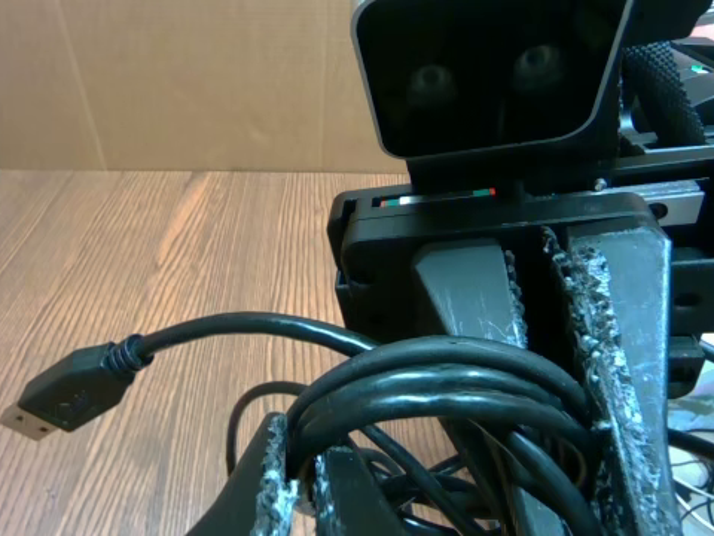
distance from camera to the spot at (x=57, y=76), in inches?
roughly 27.7 inches
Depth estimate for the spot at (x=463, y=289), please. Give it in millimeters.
roughly 111 millimeters
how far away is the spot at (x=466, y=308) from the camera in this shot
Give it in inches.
roughly 4.2 inches
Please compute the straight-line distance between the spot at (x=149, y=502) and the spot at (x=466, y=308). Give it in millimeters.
roughly 411 millimeters
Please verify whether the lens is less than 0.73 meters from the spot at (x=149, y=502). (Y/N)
Y
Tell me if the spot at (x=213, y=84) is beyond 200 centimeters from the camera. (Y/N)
N
